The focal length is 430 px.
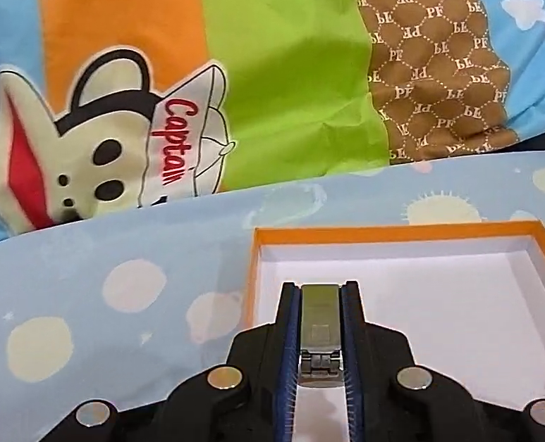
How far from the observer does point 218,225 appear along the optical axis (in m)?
0.322

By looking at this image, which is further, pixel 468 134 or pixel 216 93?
pixel 468 134

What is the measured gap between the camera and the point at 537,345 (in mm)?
228

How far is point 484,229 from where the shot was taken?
27.5 cm

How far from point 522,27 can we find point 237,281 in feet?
1.262

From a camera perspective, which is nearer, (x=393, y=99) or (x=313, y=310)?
(x=313, y=310)

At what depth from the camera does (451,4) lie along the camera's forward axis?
1.195 feet

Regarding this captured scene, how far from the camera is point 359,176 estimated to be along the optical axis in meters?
0.358

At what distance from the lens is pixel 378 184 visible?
35.1 cm

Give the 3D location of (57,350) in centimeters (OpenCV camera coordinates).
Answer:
(-13.9, 8.5, 24.6)

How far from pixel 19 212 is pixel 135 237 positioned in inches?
4.20

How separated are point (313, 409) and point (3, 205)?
11.07 inches

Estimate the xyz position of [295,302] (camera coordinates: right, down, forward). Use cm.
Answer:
(0.6, 2.2, 11.4)

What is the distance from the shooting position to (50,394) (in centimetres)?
22.3

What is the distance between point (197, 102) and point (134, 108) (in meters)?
0.051

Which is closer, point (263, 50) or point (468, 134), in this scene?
point (263, 50)

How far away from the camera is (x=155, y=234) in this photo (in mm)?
317
